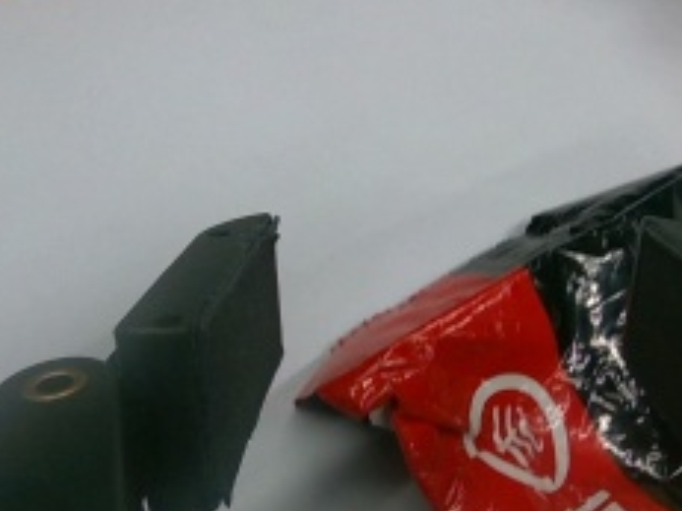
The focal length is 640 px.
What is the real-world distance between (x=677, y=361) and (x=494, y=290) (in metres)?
0.049

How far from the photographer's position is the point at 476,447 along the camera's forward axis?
0.120 meters

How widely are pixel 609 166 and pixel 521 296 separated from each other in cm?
9.6

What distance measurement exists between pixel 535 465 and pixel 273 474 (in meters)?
0.055

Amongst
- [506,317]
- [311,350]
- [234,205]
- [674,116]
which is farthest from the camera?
[674,116]

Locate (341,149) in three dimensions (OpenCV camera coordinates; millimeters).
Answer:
(1, -31, 194)

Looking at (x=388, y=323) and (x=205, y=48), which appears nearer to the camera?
(x=388, y=323)

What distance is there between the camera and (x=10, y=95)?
18.8cm

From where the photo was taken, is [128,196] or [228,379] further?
[128,196]

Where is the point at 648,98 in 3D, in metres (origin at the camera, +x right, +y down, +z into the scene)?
(0.115, -0.059, 0.231)

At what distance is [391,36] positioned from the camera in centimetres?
22.9

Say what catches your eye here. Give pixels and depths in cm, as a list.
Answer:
- red-and-black sauce packet [618, 423]: 13.3 cm

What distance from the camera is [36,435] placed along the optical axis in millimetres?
67

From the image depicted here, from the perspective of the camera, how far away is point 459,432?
120mm

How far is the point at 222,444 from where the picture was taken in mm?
84

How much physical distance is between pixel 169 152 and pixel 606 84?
0.516ft

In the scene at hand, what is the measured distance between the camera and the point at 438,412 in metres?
0.120

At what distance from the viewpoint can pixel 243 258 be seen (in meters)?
0.094
